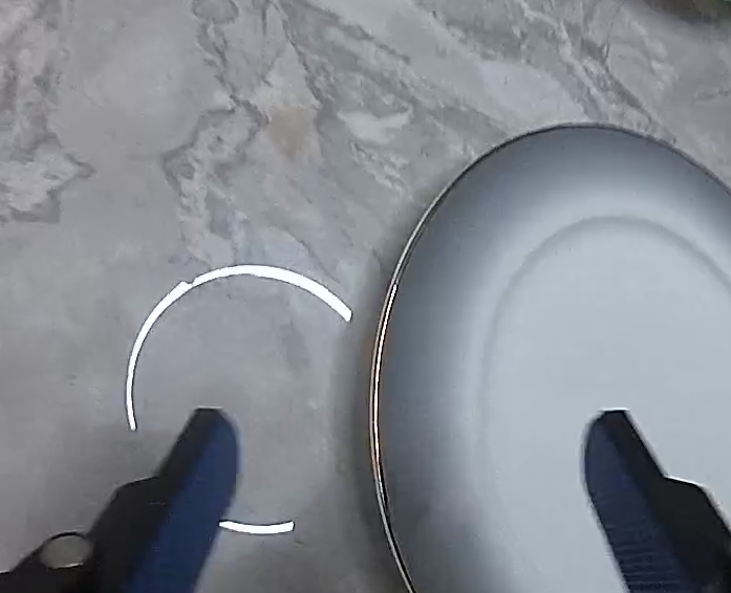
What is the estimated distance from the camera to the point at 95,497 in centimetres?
14.7

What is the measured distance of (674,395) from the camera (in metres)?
0.215

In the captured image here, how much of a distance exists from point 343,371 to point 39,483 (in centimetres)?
8.8

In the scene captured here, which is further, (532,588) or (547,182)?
(547,182)

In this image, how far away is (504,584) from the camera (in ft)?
0.572

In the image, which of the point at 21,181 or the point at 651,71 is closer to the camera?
the point at 21,181

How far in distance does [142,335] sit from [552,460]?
12.6 cm

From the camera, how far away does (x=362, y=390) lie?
17.9 centimetres

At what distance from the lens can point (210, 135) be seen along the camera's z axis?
183mm

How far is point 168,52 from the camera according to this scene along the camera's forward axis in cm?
18.5

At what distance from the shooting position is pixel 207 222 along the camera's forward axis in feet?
0.578

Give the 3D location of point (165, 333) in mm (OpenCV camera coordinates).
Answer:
(-52, 10, 165)

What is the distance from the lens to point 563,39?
9.82 inches

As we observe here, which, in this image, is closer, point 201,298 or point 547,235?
point 201,298

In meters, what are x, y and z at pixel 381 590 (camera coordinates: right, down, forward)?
(0.003, 0.080, 0.165)

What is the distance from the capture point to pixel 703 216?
0.239 m

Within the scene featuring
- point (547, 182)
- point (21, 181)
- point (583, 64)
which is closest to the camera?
point (21, 181)

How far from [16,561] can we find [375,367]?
0.356ft

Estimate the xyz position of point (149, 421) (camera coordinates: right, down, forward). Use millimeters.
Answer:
(-55, 32, 157)

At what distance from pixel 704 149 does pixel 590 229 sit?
9.7 centimetres

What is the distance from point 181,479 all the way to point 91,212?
99 mm

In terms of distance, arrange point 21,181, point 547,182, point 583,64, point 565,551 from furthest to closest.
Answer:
1. point 583,64
2. point 547,182
3. point 565,551
4. point 21,181

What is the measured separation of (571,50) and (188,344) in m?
0.194
